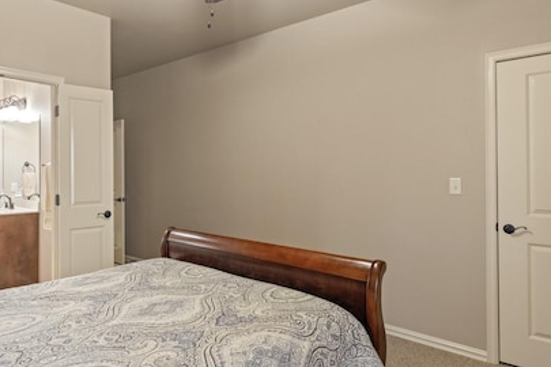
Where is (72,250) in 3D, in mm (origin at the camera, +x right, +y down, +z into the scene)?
(-1659, 548, 3284)

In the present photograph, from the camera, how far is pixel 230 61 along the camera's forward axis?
4334 mm

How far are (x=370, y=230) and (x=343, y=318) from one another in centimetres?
186

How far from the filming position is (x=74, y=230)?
3295 millimetres

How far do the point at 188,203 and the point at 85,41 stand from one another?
2.09m

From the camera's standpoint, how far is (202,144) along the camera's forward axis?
4.62m

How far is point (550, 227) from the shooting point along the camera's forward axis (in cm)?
271

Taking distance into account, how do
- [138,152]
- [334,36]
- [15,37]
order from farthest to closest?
[138,152] > [334,36] > [15,37]

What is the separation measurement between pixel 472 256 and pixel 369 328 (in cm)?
156

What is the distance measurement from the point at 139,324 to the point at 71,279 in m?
0.77

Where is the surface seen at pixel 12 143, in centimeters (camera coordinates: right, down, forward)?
(-328, -50, 491)

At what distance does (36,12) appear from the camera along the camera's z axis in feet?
9.95

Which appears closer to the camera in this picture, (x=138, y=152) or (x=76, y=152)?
(x=76, y=152)

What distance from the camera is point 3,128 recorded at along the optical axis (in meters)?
4.95

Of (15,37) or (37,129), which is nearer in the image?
(15,37)

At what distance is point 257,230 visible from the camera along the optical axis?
164 inches

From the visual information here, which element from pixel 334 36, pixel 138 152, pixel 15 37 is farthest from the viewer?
pixel 138 152

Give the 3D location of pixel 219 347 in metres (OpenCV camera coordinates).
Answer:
(-0.18, 0.51, 1.31)

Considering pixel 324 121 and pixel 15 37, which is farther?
pixel 324 121

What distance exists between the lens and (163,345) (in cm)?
132

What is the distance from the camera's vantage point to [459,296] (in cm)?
303

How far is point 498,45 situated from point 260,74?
6.74ft

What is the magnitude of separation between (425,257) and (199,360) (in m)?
2.34
